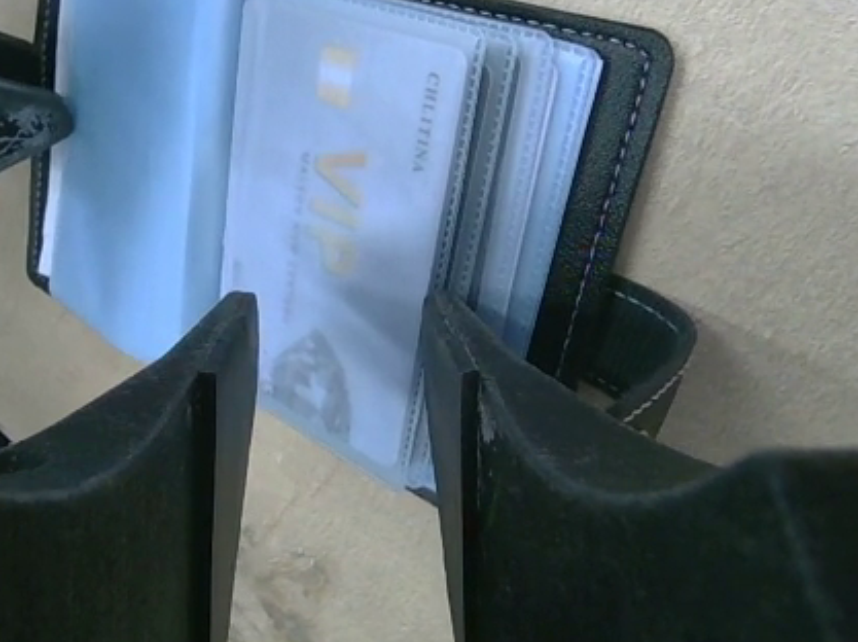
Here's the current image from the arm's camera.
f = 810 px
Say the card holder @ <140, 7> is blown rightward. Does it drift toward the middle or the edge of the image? the middle
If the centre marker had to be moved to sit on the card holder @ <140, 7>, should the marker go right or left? left
